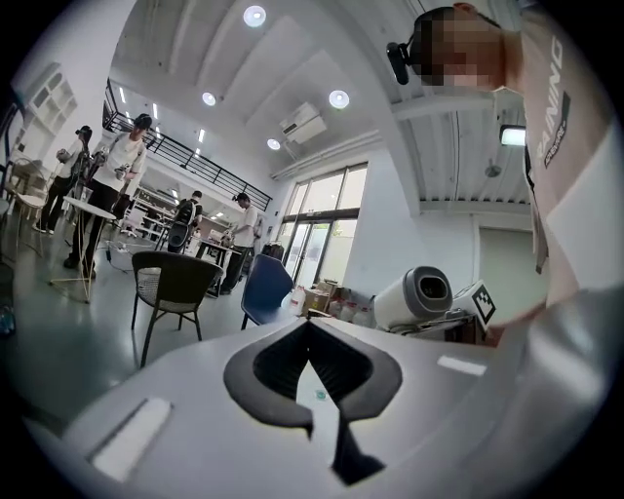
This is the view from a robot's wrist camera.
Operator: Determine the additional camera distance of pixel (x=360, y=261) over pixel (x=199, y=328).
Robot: Roughly 2.29 m farther from the camera.
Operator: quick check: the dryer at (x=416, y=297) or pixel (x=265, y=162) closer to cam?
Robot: The dryer at (x=416, y=297) sits closer.
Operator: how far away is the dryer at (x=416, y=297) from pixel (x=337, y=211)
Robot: I get 4.26 m.
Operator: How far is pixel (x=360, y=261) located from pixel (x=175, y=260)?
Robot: Approximately 2.99 m.
